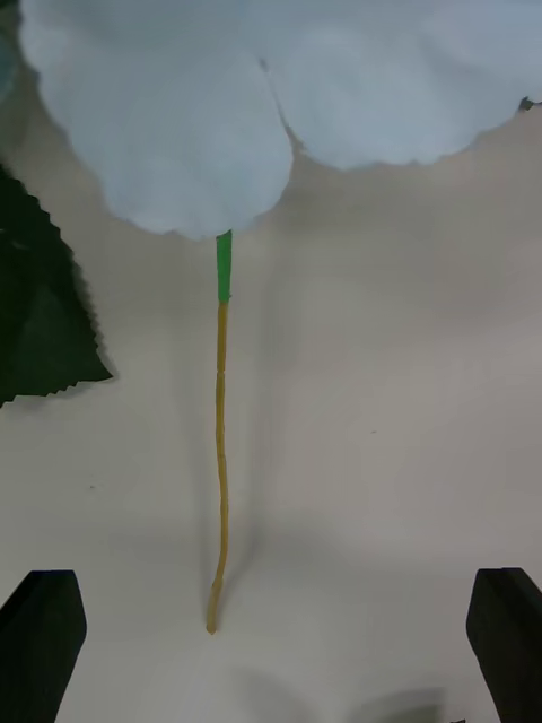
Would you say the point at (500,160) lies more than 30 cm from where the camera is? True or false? false
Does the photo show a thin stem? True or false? true
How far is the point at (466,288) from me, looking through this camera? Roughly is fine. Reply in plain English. The estimated depth of the point at (466,288) from the camera is 14 cm.
